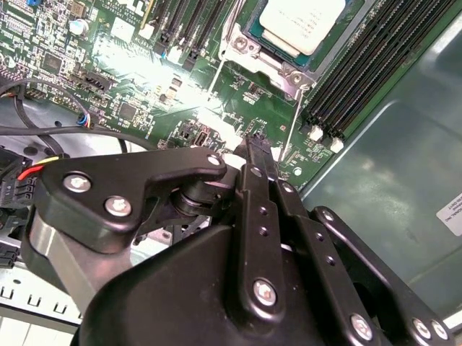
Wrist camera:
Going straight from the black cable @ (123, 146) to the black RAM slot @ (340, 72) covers 17.9 centimeters.
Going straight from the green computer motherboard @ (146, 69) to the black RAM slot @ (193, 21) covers 4.8 centimeters.
